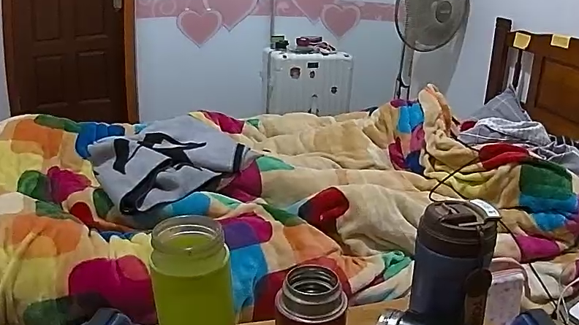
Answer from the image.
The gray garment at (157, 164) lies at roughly 861 mm from the camera.
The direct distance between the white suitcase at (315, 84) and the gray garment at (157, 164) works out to 1169 mm.
